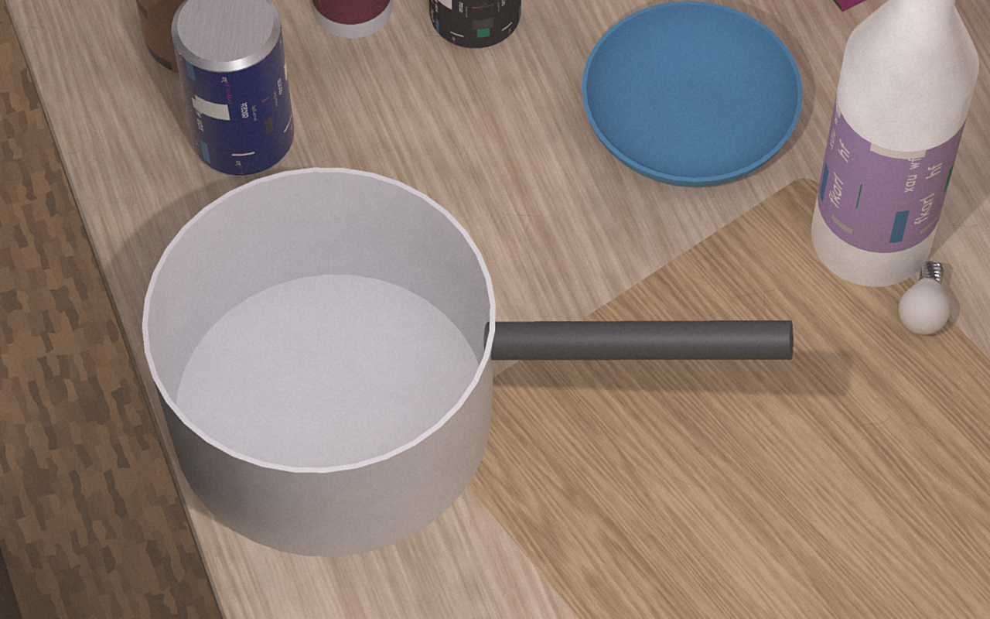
1. From the camera, how far is the bowl at <691, 93>?
a: 102 centimetres
b: 166 centimetres
c: 271 centimetres
b
2. Can you measure the bowl at <691, 93> to the surface at <276, 515>?
a: 11 centimetres
b: 21 centimetres
c: 41 centimetres
d: 82 centimetres
c
3. Determine whether the surface at <223, 141> is located at a distance greater than 100 centimetres from the camera.
a: Yes
b: No
a
4. i need the depth for the pot at <354, 357>
a: 80 centimetres
b: 156 centimetres
b
